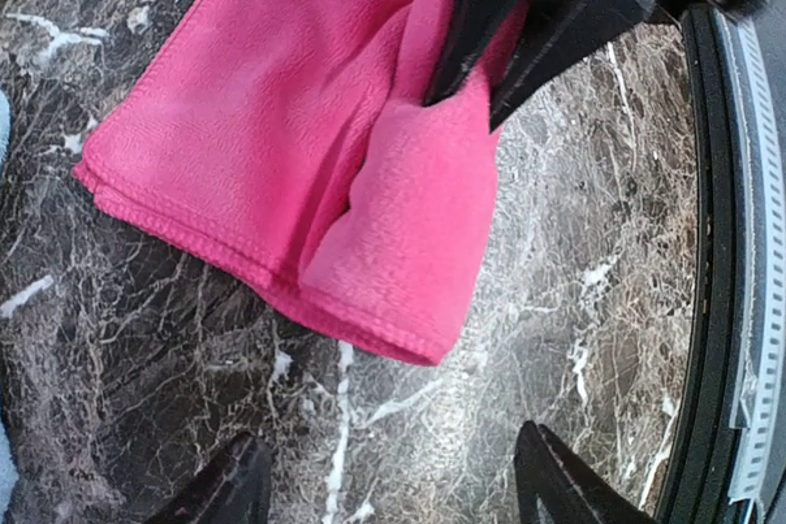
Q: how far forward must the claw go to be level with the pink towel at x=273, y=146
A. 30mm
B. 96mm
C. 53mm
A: B.
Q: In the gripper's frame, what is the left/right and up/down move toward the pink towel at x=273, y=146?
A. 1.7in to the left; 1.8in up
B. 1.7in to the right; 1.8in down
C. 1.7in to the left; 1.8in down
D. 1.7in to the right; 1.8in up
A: A.
